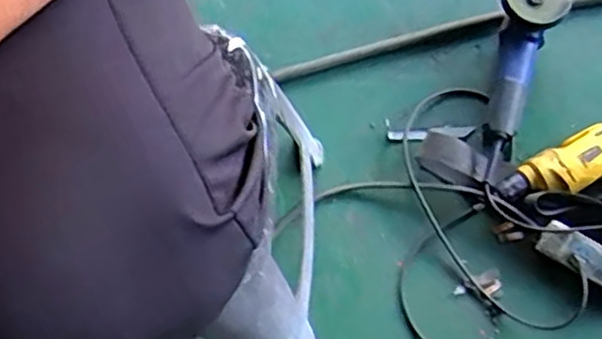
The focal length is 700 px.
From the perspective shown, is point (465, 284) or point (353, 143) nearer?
point (465, 284)

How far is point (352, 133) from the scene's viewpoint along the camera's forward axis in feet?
3.82

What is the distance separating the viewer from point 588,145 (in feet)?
3.41

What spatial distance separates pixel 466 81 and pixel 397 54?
124 mm

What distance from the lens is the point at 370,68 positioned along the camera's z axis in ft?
3.87

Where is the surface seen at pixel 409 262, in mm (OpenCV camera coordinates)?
(163, 140, 1047)

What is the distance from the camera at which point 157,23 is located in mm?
283

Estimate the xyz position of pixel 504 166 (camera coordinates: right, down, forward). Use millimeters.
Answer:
(318, -5, 1072)

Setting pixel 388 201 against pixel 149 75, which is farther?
pixel 388 201

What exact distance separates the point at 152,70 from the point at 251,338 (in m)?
0.52

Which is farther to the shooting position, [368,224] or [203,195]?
[368,224]

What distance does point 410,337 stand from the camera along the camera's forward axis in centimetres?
102.5

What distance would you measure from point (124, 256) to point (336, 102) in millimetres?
982

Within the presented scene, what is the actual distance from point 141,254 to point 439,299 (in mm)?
859

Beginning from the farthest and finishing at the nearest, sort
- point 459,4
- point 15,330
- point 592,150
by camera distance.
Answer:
point 459,4 → point 592,150 → point 15,330

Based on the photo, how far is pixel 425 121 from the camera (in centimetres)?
111.7

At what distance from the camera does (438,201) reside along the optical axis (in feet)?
3.52

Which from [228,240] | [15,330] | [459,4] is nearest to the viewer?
[15,330]

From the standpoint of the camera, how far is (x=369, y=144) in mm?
1144

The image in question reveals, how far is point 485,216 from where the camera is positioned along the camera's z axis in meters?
1.05

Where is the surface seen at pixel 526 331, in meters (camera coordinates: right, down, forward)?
(0.329, 0.237, 1.003)

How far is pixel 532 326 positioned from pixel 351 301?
267 millimetres

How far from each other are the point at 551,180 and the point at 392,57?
336 mm
